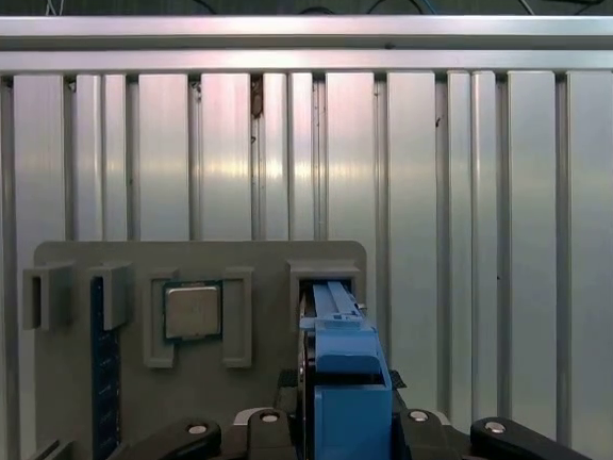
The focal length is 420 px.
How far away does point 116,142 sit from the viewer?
0.270 m

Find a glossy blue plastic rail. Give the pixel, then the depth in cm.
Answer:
(343, 391), 11.5 cm

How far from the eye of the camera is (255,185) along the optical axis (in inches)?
10.81

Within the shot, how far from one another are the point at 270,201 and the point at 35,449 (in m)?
0.215

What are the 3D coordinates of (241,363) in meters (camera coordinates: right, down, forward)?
(-0.040, 0.081, 0.258)

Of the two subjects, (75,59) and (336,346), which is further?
(75,59)

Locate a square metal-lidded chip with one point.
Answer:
(191,311)

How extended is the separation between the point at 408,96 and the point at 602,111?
0.430 feet

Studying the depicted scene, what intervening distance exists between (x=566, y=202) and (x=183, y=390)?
276 mm

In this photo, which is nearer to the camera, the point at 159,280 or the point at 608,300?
the point at 159,280

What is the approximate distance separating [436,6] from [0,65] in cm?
112.5

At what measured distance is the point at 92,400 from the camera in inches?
9.31

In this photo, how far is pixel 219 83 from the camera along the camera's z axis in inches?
10.65

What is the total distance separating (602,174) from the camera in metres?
0.276

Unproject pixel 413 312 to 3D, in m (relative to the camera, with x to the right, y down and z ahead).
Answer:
(0.070, 0.054, 0.275)

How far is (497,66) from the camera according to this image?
10.75 inches

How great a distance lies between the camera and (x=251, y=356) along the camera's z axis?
0.864ft

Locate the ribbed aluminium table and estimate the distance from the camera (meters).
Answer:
[501, 232], 0.278 meters

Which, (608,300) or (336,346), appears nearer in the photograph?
(336,346)

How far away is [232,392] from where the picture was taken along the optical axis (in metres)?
0.264
